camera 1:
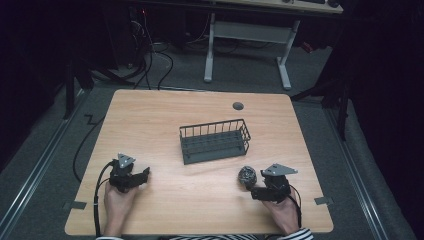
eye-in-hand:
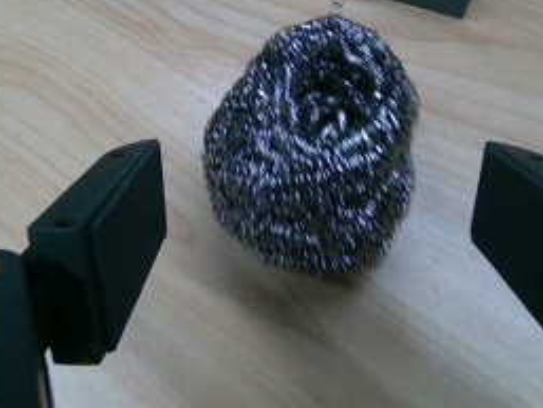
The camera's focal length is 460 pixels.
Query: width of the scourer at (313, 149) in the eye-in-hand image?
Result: It's about 5.3 centimeters across.
